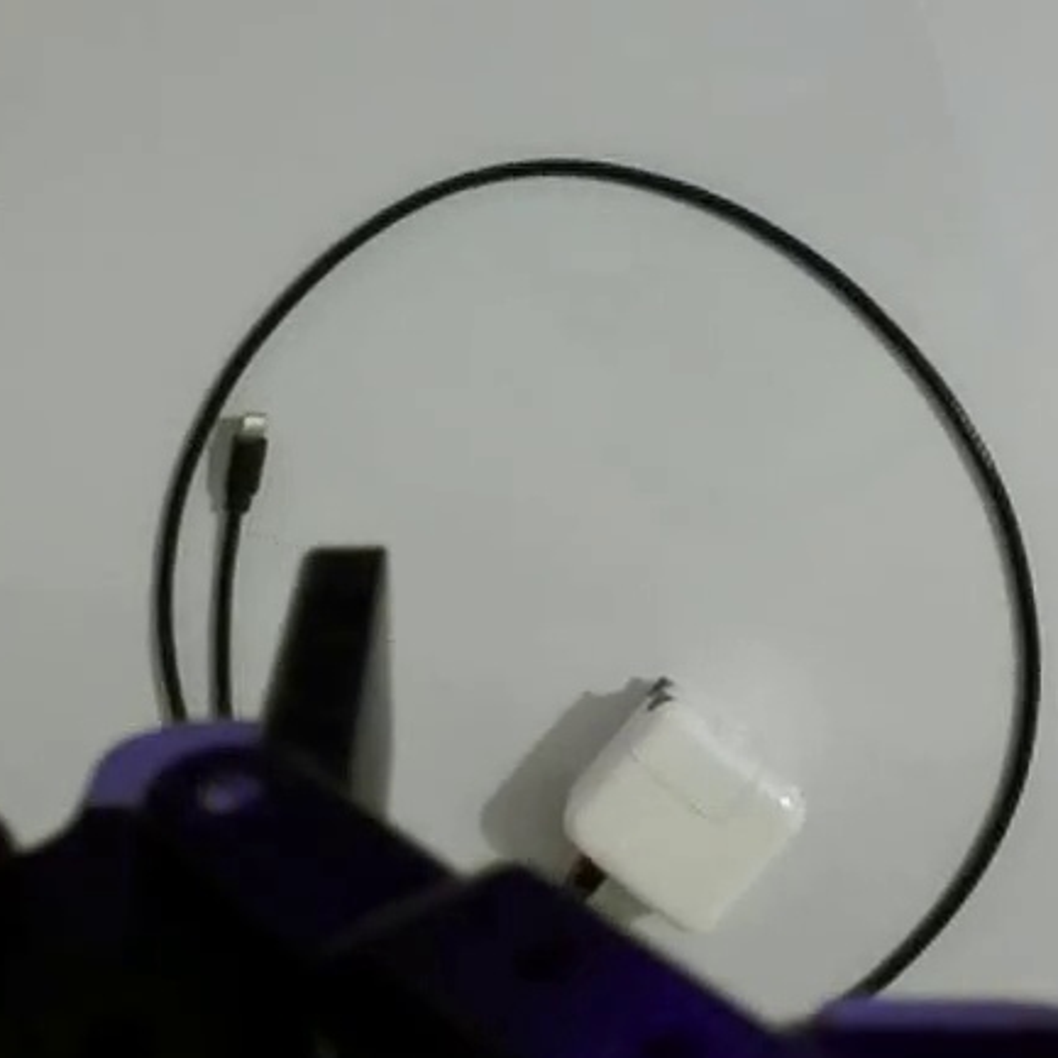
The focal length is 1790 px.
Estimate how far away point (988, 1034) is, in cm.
9.7
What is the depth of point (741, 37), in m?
0.429
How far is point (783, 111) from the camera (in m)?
0.430
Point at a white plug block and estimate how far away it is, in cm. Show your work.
Position in the image: (687, 812)
Endpoints: (602, 749), (756, 884)
Size in the image = √((756 - 602)² + (884 - 749)²) = 205 px
Real size ≈ 4.8 cm
Distance from the camera = focal length · real size / size in the image = 1790 · 4.8 / 205 = 41.9 cm
